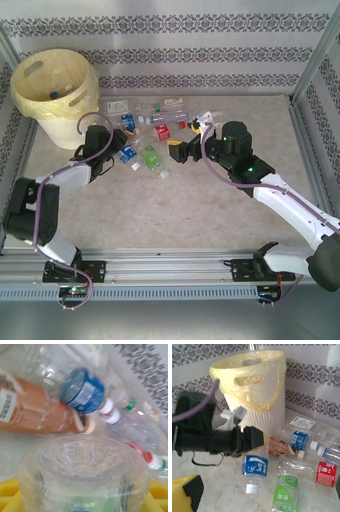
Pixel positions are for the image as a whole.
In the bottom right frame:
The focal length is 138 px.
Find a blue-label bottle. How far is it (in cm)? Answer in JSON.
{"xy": [255, 466], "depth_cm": 32.2}
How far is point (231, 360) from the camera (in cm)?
57.1
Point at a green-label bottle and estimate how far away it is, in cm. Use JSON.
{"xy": [285, 494], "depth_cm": 33.1}
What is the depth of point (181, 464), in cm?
53.5
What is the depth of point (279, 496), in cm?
32.9
